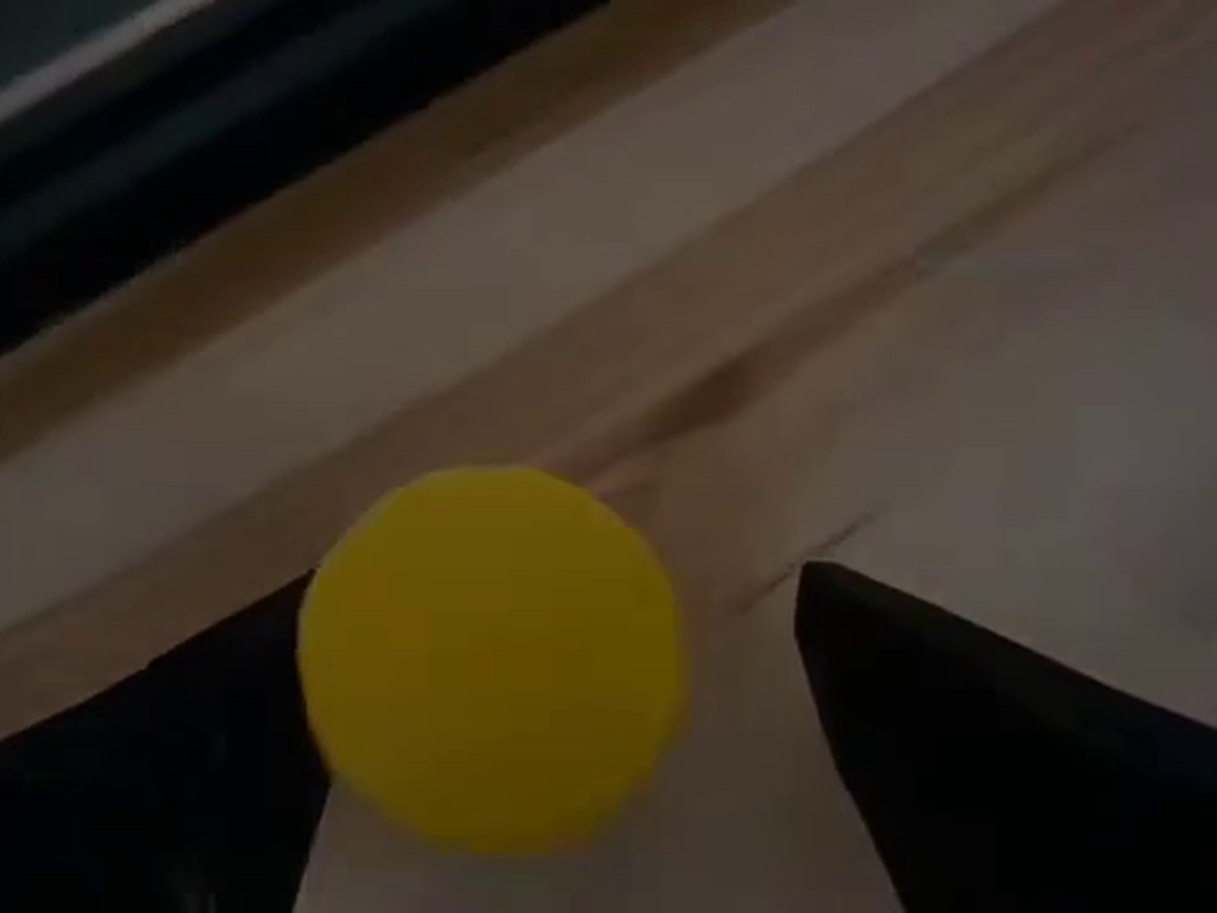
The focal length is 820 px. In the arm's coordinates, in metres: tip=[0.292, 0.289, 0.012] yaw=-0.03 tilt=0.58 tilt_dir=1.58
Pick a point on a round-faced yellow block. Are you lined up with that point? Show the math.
Round-faced yellow block: pixel (490, 650)
Where the gripper would land: (591, 607)
Error right in the picture ≈ -0.011 m
Error up in the picture ≈ -0.005 m
Picture right, in the arm's axes = (cos(yaw), sin(yaw)) = (cos(-0.03), sin(-0.03)) = (1.000, -0.030)
Picture up, in the arm's axes = (-sin(yaw), cos(yaw)) = (0.030, 1.000)
Move = error right · picture right + error up · picture up = -0.011 · (1.000, -0.030) + (-0.005) · (0.030, 1.000) = (-0.011, -0.005) m
Goal = tip + move = (0.292, 0.289) + (-0.011, -0.005) = (0.281, 0.284) m
Distance to move = √((-0.011)² + (-0.005)²) = 0.012 m
Lined up (within 0.02 m)? 0.012 < 0.02, so yes
